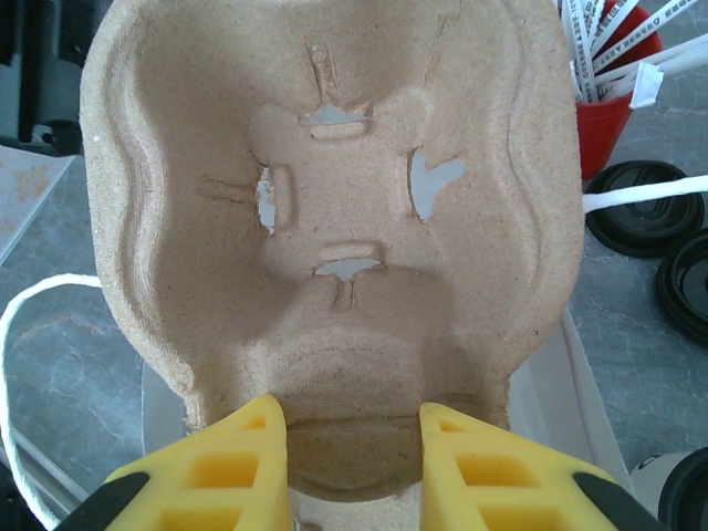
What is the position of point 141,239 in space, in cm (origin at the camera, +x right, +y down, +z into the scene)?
(-4.5, -0.5, 8.9)

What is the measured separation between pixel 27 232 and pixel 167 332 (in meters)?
0.59

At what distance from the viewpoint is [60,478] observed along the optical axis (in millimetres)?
412

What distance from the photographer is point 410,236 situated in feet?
0.40

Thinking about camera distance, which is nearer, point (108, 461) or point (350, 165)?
point (350, 165)

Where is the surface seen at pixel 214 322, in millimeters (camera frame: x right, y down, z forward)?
(-33, 14, 98)

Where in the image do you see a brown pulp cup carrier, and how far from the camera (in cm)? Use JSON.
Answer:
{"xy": [333, 199], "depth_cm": 12.2}

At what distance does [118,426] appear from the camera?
0.42 metres

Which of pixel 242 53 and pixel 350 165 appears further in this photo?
pixel 350 165

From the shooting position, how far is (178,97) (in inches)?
3.74

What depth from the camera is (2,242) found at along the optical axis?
59.8 cm

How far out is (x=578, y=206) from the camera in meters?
0.08

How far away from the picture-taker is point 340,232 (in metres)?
0.12

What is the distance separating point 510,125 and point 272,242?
6.8 cm

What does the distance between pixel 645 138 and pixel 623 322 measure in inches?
6.90

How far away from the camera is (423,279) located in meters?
0.11

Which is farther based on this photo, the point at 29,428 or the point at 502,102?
the point at 29,428

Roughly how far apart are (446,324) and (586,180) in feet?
1.18
